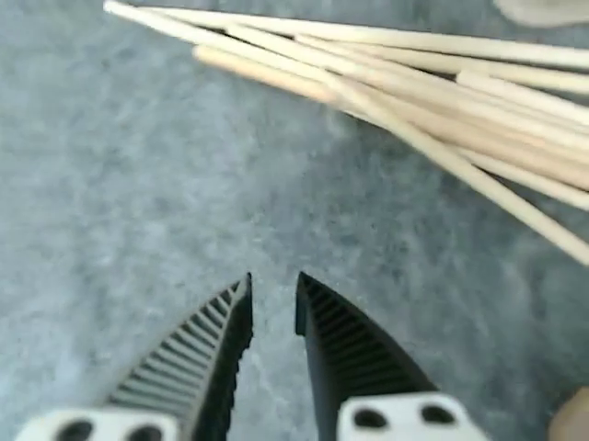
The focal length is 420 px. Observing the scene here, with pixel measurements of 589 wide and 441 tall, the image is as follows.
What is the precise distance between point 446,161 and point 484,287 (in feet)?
0.154

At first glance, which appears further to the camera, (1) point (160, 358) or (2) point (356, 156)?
(2) point (356, 156)

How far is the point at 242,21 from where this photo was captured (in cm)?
13.1

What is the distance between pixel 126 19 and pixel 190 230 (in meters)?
0.073

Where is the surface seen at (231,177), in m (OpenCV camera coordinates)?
(-0.018, -0.013, 0.141)

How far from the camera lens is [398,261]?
14.1cm

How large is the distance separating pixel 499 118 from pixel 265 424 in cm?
13.2

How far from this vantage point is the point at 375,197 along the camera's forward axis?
0.138 meters

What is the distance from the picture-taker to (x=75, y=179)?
5.73 inches

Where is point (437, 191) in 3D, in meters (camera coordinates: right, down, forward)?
(0.049, -0.008, 0.136)

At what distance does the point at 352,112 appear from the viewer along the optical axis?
0.132 m

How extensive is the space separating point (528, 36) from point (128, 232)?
14.3 centimetres

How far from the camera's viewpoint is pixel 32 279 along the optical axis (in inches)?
6.12

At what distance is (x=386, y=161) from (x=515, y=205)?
4.0 cm

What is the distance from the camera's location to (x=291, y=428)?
0.511ft

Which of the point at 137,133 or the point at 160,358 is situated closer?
the point at 160,358

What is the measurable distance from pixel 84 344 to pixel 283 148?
10.5 cm

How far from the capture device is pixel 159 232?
0.146 metres

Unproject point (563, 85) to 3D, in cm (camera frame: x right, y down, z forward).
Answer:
(8.0, -3.8, 12.1)

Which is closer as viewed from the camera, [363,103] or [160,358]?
[160,358]

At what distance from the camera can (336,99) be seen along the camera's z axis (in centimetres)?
13.1
